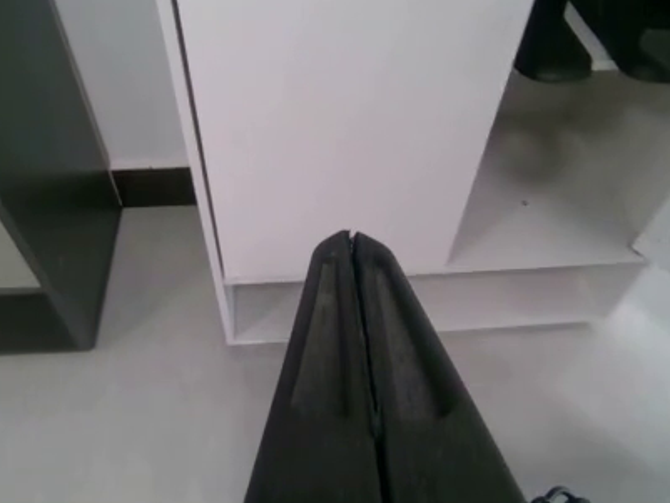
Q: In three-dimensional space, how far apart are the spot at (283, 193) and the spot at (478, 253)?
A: Approx. 22.4 cm
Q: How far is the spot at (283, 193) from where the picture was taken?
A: Approx. 43.8 cm
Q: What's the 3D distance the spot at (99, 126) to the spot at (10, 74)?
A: Approx. 21.4 cm
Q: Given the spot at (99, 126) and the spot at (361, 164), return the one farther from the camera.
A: The spot at (99, 126)
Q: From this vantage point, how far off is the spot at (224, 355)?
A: Approx. 60.2 cm
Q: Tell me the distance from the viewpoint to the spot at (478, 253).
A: Approx. 55.4 cm
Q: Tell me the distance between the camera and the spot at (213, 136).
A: Approx. 38.7 cm
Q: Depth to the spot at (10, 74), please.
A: Approx. 43.7 cm
